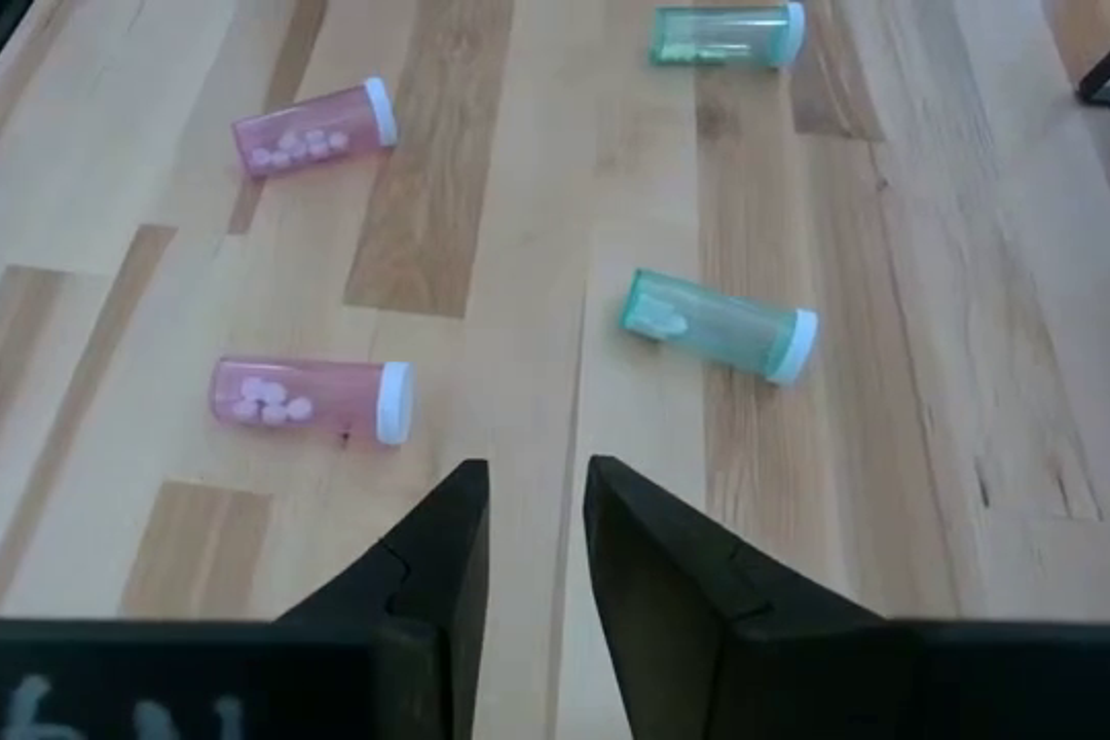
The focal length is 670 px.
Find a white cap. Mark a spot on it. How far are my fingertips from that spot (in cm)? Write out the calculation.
Where the fingertips would meet: at (539, 488), depth ≈ 10.9 cm
White cap: at (395, 399), depth ≈ 21.0 cm
Forward = object depth − fingertip depth = 21.0 − 10.9 = 10.1 cm
Right of the fingertips ≈ -3.6 cm
Down from the fingertips ≈ -1.1 cm
Distance = √(forward² + right² + down²) = √(10.1² + (-3.6)² + (-1.1)²) = 10.8 cm
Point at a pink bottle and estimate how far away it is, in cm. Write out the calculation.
Pixel: (340, 124)
Opposite edges: (241, 157), (391, 108)
Apparent span = √((391 − 241)² + (157 − 108)²) = 158 px
Physical span ≈ 6.3 cm
Distance = focal length × physical span / apparent span = 670 × 6.3 / 158 = 26.7 cm
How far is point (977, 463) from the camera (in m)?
0.22
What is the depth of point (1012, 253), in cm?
26.0
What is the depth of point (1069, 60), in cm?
31.1
